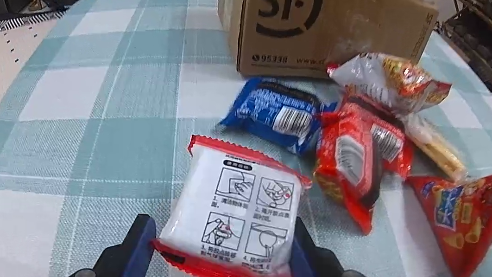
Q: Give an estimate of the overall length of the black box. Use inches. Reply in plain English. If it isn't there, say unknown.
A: unknown
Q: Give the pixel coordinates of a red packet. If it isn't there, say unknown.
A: column 359, row 160
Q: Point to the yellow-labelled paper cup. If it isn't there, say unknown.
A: unknown
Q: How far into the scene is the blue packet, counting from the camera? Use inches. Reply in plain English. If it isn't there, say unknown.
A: About 9.0 inches.
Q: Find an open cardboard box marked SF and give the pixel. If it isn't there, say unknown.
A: column 320, row 19
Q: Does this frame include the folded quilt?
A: No.
